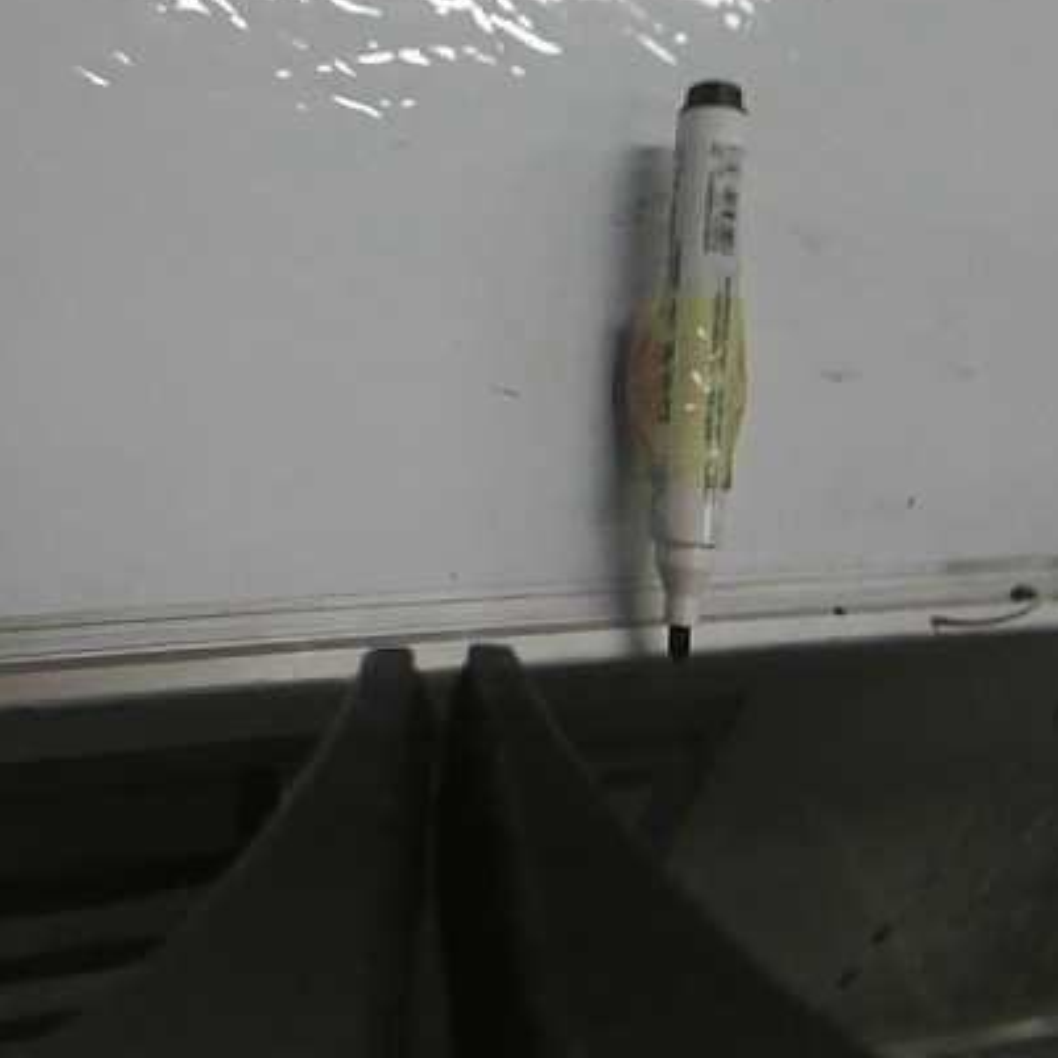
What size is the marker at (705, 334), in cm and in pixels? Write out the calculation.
Real span ≈ 12.9 cm
Edge pixels: (689, 651), (718, 81)
Span in the image = √((718 - 689)² + (651 - 81)²) = 571 px
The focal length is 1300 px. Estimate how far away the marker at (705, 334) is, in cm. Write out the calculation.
Depth = focal length × real span / span in the image = 1300 × 12.9 / 571 = 29.4 cm
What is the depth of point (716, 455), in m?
0.288
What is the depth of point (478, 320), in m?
0.298
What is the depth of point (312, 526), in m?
0.282
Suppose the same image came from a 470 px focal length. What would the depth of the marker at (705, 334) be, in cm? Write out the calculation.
Depth = focal length × real span / span in the image = 470 × 12.9 / 571 = 10.6 cm
